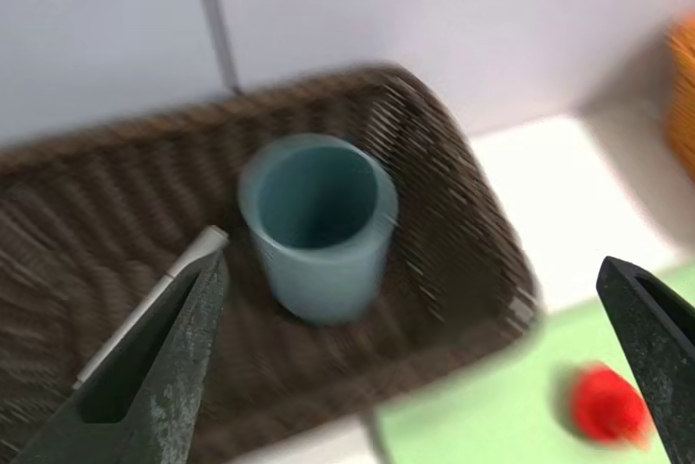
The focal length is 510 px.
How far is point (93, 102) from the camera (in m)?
0.268
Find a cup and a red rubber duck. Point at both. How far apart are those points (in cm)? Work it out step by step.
Cup: at (315, 190), depth ≈ 29.6 cm
Red rubber duck: at (610, 411), depth ≈ 30.2 cm
Gap across the image ≈ 22.1 cm
Depth gap = 30.2 - 29.6 = 0.6 cm
Total distance = √(gap across the image² + depth gap²) = √(22.1² + 0.6²) = 22.1 cm
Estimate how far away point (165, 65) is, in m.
0.264
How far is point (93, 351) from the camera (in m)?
0.323
